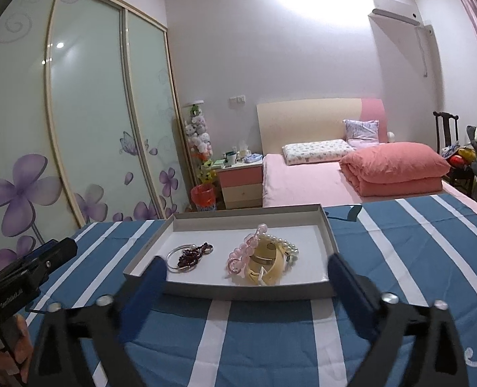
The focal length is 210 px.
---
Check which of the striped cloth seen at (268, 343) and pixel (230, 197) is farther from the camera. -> pixel (230, 197)
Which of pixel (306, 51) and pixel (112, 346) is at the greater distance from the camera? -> pixel (306, 51)
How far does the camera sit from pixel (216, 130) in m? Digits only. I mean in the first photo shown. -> 2.28
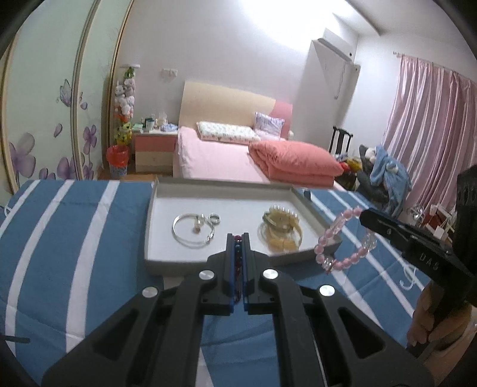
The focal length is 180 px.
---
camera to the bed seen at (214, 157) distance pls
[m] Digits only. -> 1.42
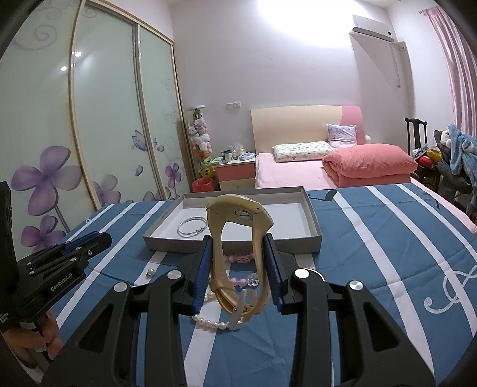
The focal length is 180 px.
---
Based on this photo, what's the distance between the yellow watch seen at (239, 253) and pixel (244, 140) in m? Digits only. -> 2.16
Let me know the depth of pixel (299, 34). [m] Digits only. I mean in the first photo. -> 1.72
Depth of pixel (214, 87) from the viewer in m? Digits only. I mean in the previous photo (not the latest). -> 1.89
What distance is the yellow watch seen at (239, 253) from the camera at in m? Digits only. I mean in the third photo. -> 0.29
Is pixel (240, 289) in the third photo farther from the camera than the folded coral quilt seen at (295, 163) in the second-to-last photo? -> No
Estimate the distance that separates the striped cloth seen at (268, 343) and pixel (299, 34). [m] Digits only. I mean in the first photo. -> 2.56
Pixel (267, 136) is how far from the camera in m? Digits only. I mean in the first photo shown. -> 2.15
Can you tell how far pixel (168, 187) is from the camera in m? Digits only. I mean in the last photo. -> 1.85
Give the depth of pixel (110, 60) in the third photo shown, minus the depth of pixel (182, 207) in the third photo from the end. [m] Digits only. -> -1.31
